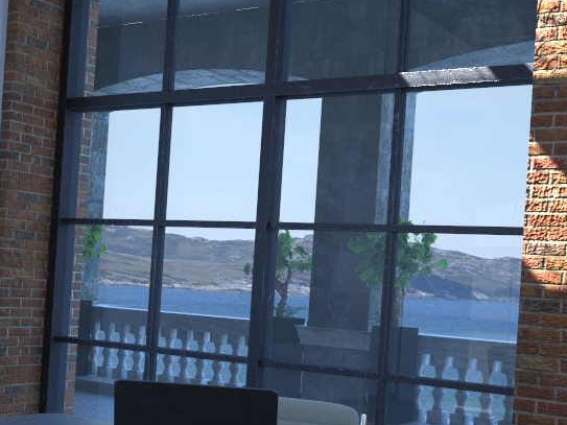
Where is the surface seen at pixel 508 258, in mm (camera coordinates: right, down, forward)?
(1177, 240, 4797)

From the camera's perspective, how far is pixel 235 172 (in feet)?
19.2

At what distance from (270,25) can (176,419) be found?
3.92 meters

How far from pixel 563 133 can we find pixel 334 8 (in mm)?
1860

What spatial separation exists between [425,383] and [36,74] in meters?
3.47

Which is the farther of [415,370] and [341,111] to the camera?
[341,111]

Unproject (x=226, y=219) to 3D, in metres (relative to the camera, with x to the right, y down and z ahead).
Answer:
(-0.36, 0.05, 5.86)

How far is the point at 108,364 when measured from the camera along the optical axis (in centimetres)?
630

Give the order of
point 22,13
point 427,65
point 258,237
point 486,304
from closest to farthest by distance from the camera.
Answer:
1. point 486,304
2. point 427,65
3. point 258,237
4. point 22,13

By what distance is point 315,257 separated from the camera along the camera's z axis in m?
5.46

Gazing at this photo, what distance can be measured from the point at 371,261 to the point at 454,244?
20.4 inches

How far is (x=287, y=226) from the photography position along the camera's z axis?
5546 millimetres

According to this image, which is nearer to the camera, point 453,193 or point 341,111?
point 453,193

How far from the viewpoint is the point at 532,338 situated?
13.7 ft

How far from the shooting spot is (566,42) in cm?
426

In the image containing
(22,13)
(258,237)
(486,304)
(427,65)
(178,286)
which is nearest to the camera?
(486,304)

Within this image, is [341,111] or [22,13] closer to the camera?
[341,111]

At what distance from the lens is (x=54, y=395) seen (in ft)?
21.4

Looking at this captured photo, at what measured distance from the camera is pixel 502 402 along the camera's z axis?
15.5 feet

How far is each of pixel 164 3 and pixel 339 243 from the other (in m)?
2.14

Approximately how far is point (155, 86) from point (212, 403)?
14.4 feet

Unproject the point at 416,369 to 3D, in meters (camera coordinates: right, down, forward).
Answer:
(0.73, 0.86, 5.02)

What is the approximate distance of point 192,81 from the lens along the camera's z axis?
6122 millimetres
